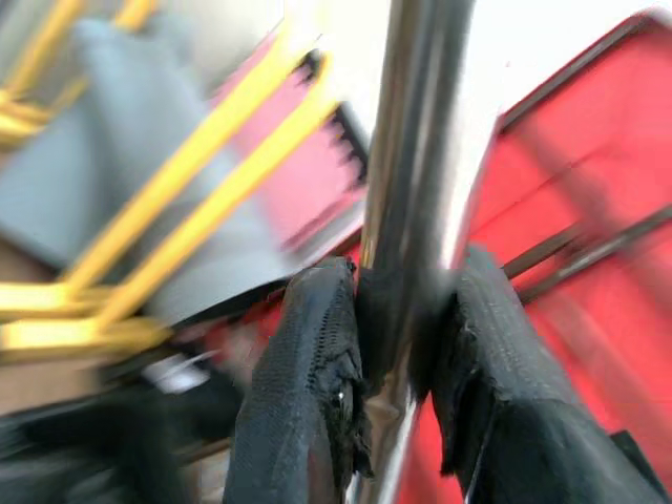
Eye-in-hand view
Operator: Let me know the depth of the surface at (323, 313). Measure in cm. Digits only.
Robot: 7.5
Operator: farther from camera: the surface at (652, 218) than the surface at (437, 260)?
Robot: Yes
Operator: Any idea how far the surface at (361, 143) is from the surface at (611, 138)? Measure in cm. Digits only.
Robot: 44.1
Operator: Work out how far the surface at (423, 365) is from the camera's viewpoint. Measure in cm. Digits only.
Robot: 8.0
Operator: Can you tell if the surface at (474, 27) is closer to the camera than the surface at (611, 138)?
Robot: Yes
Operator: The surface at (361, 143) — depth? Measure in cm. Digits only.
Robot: 87.9
